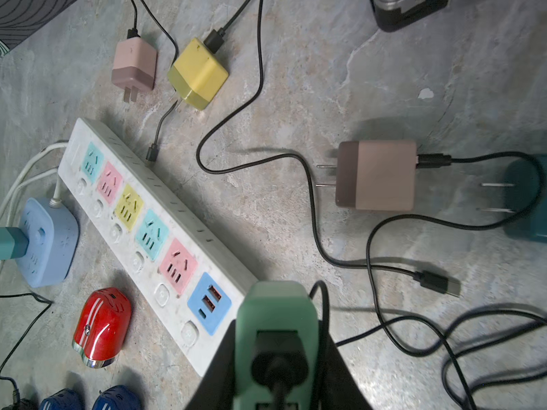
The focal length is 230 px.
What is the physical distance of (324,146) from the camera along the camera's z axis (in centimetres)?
18.3

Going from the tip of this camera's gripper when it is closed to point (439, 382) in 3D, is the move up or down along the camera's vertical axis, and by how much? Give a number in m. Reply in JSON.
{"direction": "down", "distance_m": 0.054}

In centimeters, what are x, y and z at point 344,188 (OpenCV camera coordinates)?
(4.6, -1.0, 15.0)

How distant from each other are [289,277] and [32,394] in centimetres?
44.7

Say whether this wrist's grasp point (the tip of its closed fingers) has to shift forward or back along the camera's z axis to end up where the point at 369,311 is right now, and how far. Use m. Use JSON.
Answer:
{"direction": "forward", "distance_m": 0.068}

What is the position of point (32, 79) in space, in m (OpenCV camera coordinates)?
(-0.420, -0.204, 0.398)

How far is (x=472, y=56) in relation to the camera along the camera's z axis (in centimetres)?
14.7

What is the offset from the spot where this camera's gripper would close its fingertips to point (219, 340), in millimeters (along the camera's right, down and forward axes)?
(-42, 48, 83)

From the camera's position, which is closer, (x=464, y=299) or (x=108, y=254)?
(x=464, y=299)

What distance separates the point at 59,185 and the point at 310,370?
15.74 inches

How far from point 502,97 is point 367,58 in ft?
0.28

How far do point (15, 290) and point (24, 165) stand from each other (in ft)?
0.63

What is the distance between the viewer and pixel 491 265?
138 mm

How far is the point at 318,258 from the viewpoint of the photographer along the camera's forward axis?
18.0 cm

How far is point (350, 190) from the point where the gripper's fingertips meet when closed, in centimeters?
9.3

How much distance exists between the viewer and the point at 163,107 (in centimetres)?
26.0

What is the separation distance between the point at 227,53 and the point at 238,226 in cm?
15.9

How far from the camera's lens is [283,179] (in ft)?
0.64

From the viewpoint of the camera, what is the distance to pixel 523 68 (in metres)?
0.14

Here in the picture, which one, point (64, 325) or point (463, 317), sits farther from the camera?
point (64, 325)

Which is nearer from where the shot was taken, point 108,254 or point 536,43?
point 536,43

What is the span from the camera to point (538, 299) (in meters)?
0.13

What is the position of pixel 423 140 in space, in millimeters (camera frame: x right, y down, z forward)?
(101, -40, 155)

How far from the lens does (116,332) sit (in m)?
0.24

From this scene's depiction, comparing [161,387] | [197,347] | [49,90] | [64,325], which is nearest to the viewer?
[197,347]

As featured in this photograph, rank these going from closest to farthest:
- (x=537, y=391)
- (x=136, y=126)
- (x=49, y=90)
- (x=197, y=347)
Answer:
(x=537, y=391) → (x=197, y=347) → (x=136, y=126) → (x=49, y=90)

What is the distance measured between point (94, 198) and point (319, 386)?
28.5 centimetres
